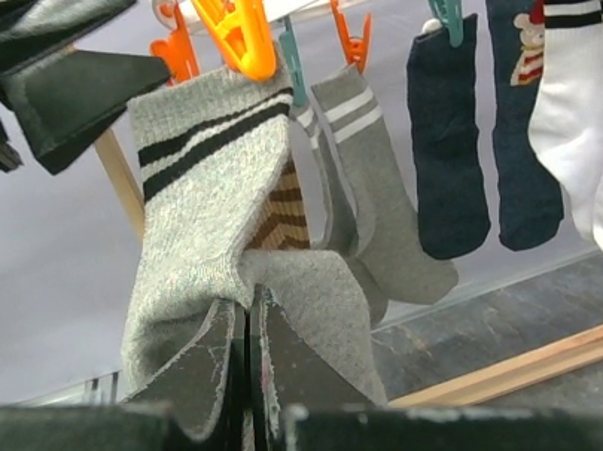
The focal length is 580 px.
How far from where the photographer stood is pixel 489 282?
75.9 cm

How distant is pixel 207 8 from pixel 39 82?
0.097 metres

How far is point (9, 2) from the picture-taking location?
0.218 m

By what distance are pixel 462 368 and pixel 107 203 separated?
0.447m

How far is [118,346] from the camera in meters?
0.773

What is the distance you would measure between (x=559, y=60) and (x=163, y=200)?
300 mm

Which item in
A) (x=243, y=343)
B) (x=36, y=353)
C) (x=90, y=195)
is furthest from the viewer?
(x=36, y=353)

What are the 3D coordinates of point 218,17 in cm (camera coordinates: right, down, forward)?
(-3.5, -8.7, 24.1)

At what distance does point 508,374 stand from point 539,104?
303 millimetres

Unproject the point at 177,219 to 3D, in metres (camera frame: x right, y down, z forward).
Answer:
(-0.041, -0.002, 0.192)

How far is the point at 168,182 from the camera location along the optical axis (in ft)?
0.701

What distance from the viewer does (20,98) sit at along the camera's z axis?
0.895ft

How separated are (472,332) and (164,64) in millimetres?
545

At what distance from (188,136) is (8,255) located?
54.9cm

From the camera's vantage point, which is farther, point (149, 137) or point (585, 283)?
point (585, 283)

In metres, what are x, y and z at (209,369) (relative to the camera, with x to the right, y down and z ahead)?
(-0.014, 0.023, 0.090)

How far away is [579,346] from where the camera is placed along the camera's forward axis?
60.7 cm

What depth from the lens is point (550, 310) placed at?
0.704 m

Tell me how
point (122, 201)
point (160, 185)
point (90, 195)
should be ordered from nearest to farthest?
point (160, 185) < point (122, 201) < point (90, 195)

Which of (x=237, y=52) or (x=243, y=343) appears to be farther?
(x=237, y=52)

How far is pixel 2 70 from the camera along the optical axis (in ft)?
0.705

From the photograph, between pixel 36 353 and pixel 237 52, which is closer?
pixel 237 52

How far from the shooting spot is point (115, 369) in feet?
2.599
